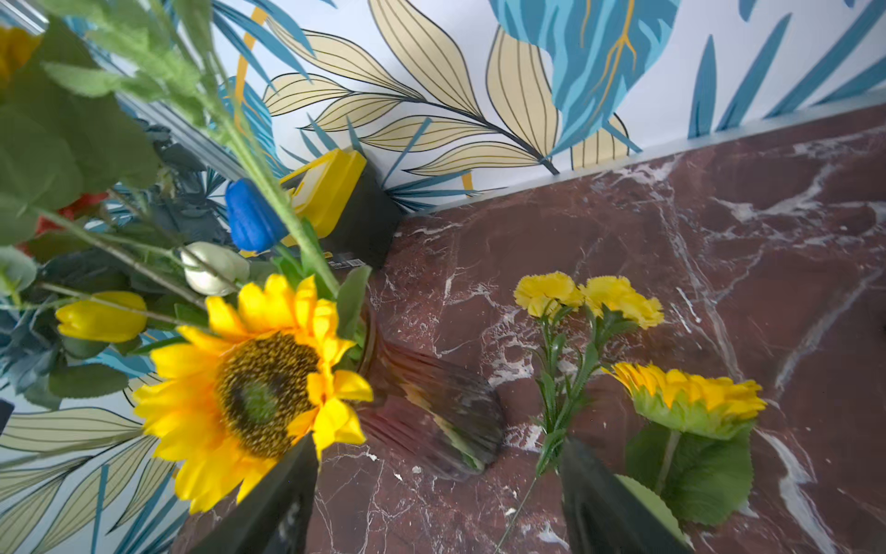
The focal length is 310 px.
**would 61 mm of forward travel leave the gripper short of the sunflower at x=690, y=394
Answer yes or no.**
Yes

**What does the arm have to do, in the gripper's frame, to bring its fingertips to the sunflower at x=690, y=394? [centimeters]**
17.5 to the right, 7.8 down and 9.6 forward

